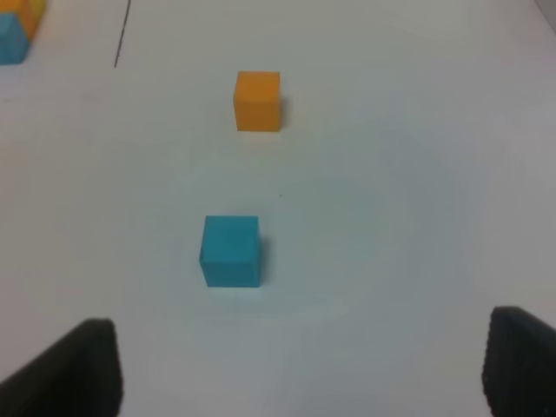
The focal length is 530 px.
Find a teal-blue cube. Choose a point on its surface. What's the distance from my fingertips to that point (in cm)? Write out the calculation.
Where the fingertips would meet: pixel (290, 341), depth: about 12.0 cm
Teal-blue cube: pixel (230, 250), depth: about 37.5 cm
Ahead = object depth - fingertip depth = 37.5 - 12.0 = 25.5 cm
Right of the fingertips: about -3.7 cm
Down from the fingertips: about -0.1 cm
Distance = sqrt(ahead^2 + right^2 + down^2) = sqrt(25.5^2 + (-3.7)^2 + (-0.1)^2) = 25.8 cm
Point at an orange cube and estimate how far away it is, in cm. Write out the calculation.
Position in the image: (258, 102)
Opposite edges: (258, 71), (258, 131)
Apparent span = 131 - 71 = 60 px
Actual span: about 5.5 cm
Distance from the camera = focal length * actual span / apparent span = 530 * 5.5 / 60 = 48.6 cm
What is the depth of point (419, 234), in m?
0.431
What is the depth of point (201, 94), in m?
0.545
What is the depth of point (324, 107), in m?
0.528
